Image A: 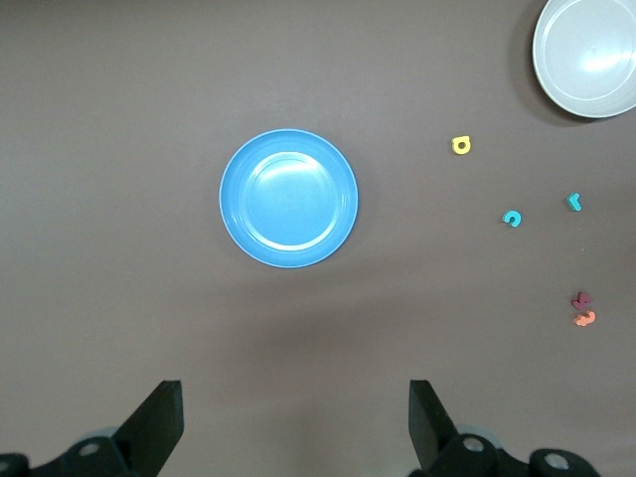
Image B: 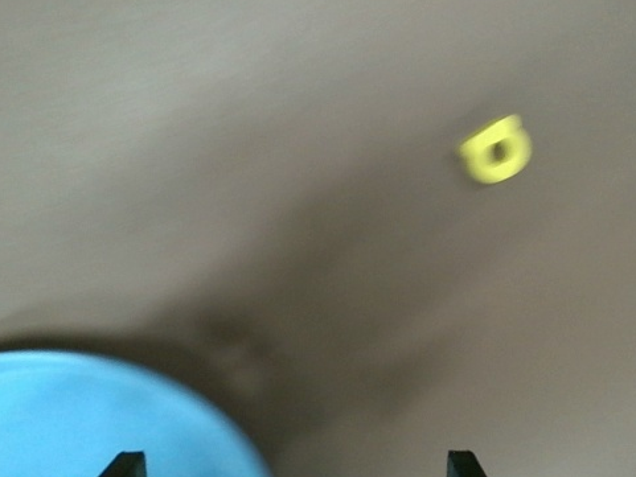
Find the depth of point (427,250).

24.2 cm

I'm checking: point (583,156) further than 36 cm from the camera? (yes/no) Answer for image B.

No

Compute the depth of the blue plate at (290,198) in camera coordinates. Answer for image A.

56.4 cm

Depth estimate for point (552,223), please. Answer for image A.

58.8 cm

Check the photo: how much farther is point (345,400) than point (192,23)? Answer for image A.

9.3 cm

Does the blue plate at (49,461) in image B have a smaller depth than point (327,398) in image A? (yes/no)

Yes

